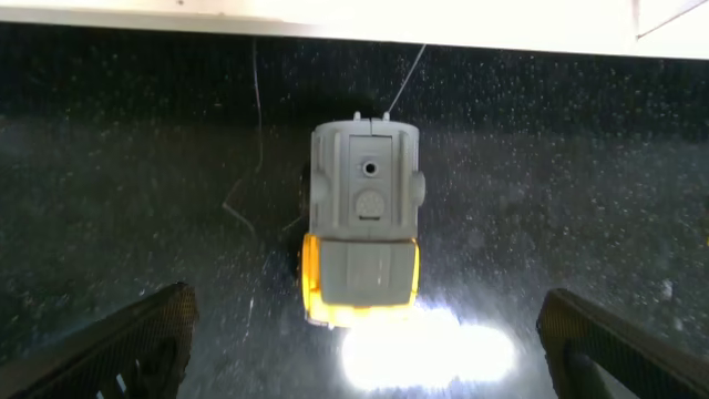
What's the distance from my viewpoint to the spot at (x=350, y=331)?
Answer:
212 mm
Give the depth of the spot at (x=634, y=205) relative to the camera.
Answer:
228 mm
From this vantage point, how far off is the spot at (x=120, y=74)?
Answer:
210 mm
What's the distance from my viewpoint to the spot at (x=494, y=61)?
Answer:
225 mm
What distance is the spot at (x=69, y=320) from the camera at?
Answer:
201 mm
distance from camera to the spot at (x=625, y=178)?
Answer:
228 mm
I need to know if the spot at (x=474, y=378) is closer than 100 mm to the camera.
Answer:
no
